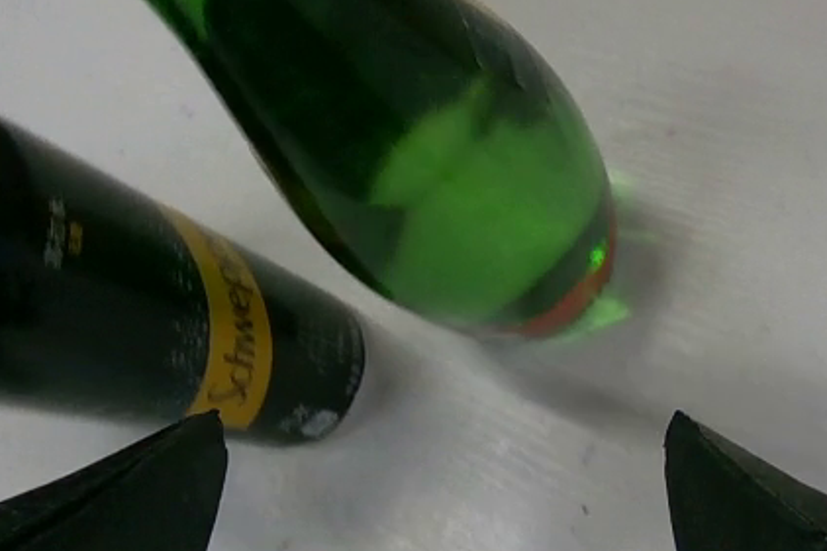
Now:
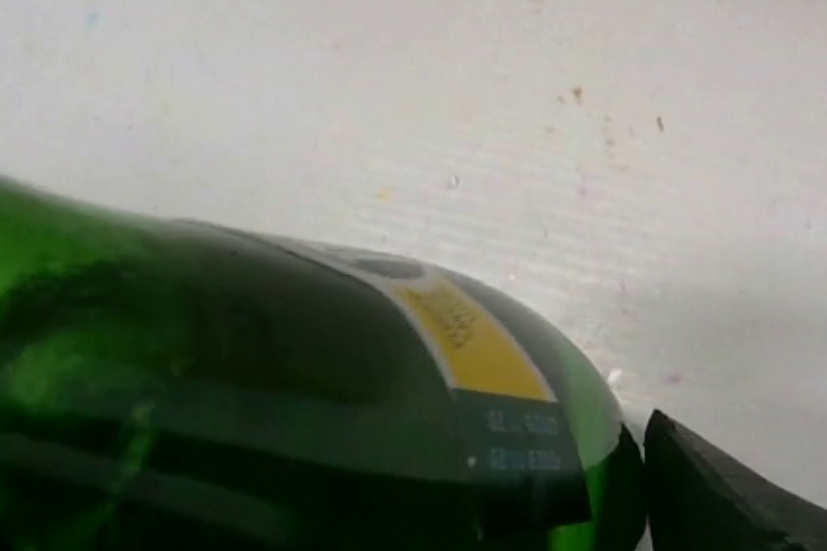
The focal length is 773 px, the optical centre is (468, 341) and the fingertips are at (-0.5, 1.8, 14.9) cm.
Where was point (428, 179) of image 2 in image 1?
out of view
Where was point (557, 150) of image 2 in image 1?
out of view
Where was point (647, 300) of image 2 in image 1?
[658, 78]
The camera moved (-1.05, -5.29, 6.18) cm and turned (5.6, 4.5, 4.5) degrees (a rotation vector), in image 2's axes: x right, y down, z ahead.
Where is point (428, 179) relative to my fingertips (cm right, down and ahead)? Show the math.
Match in image 1: out of view, so can't triangulate
Depth ≈ 21.7 cm
Right of the camera = (x − centre x) × depth ÷ focal length = (428 − 468) × 21.7 ÷ 773 = -1.1 cm
Down from the camera = (y − centre y) × depth ÷ focal length = (179 − 341) × 21.7 ÷ 773 = -4.5 cm
From the fingertips = (right, down, depth) − fingertips = (-1.1, -4.5, 21.7) − (-0.5, 1.8, 14.9) = (-0.6, -6.3, 6.8) cm
If I closed now, would that point be between the fingertips? no
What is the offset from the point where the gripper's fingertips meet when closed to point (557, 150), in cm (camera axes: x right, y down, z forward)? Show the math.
Match in image 1: out of view, so can't triangulate
Depth ≈ 20.8 cm
Right of the camera = (x − centre x) × depth ÷ focal length = (557 − 468) × 20.8 ÷ 773 = 2.4 cm
Down from the camera = (y − centre y) × depth ÷ focal length = (150 − 341) × 20.8 ÷ 773 = -5.1 cm
From the fingertips = (right, down, depth) − fingertips = (2.4, -5.1, 20.8) − (-0.5, 1.8, 14.9) = (2.9, -6.9, 5.9) cm
If I closed now, would that point be between the fingertips? no
